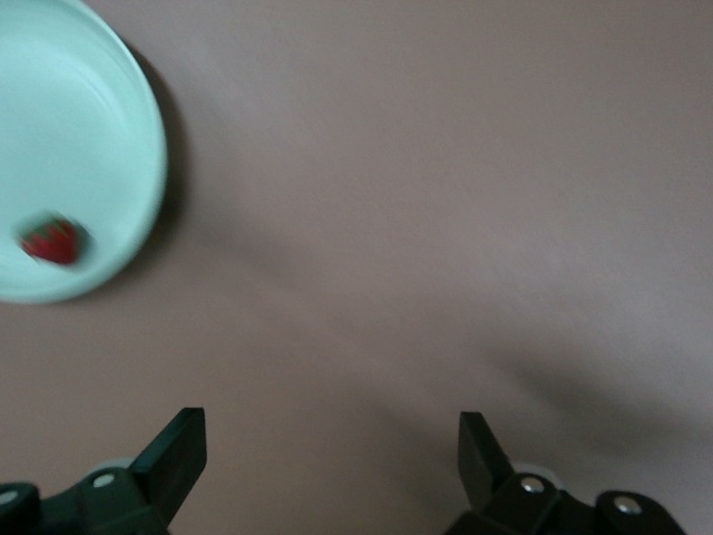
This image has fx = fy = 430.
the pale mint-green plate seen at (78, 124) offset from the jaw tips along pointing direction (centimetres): 13.7
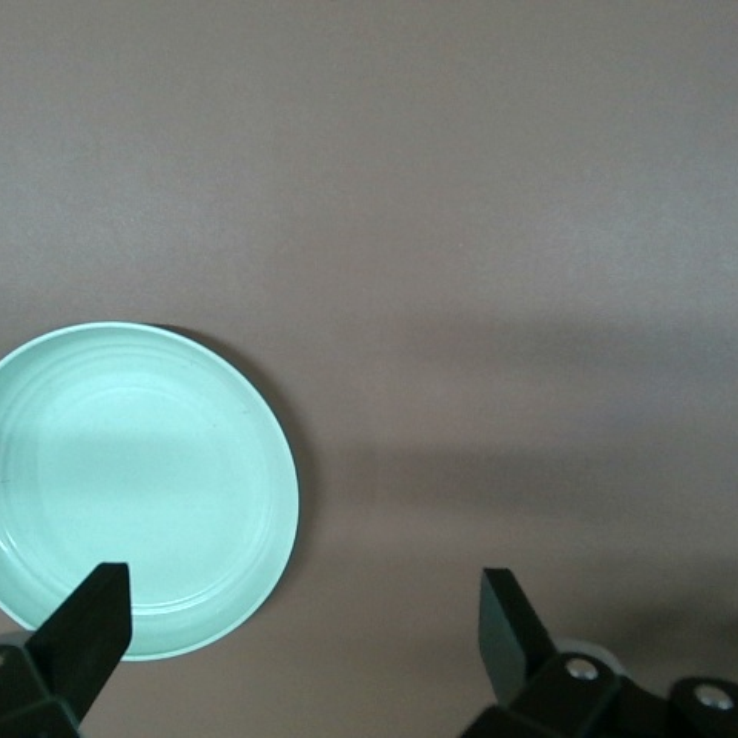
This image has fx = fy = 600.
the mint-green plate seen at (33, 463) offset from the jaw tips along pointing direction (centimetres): 18.8
